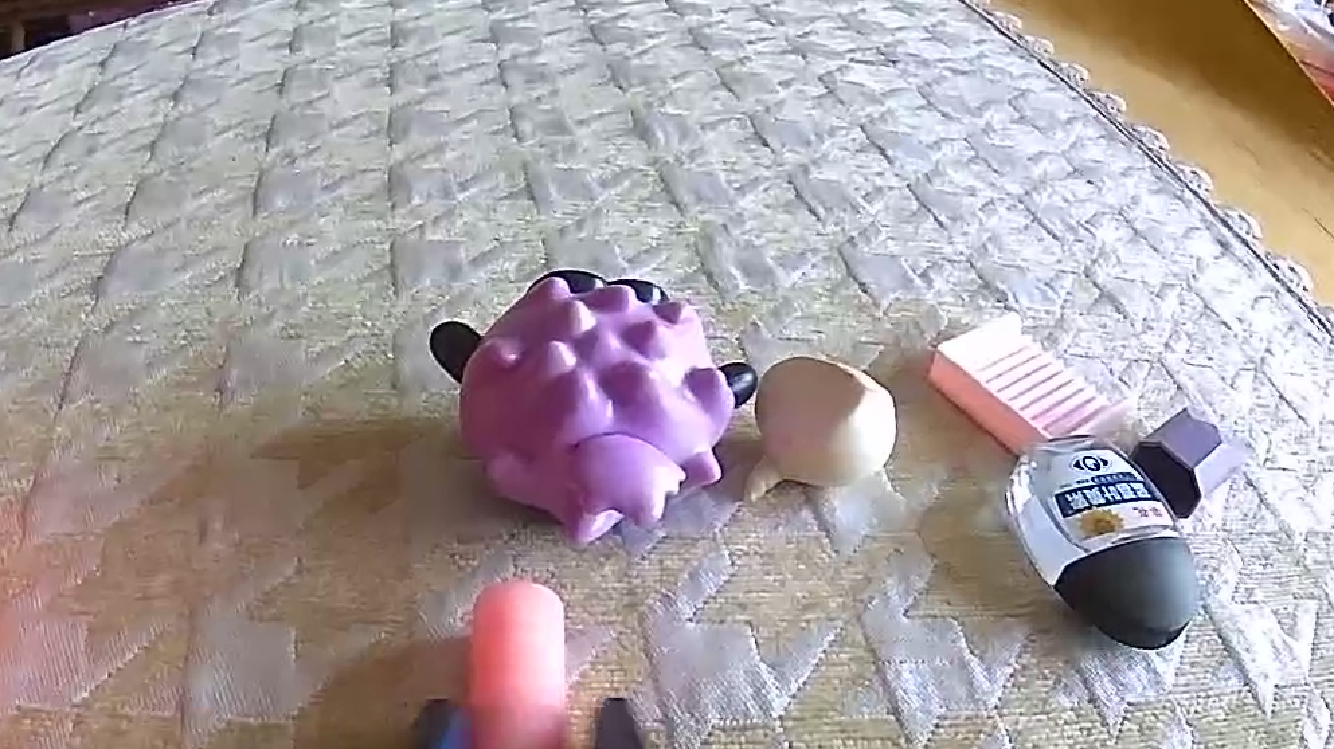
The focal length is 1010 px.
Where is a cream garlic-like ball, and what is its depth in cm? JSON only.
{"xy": [826, 424], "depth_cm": 19.8}
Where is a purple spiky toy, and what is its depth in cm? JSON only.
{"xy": [598, 418], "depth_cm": 17.6}
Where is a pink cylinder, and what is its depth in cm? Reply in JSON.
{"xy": [520, 733], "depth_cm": 14.5}
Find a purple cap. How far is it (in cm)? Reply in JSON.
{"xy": [1196, 458], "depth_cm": 19.9}
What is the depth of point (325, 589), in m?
0.195
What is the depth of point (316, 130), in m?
0.336
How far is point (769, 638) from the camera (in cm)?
18.7
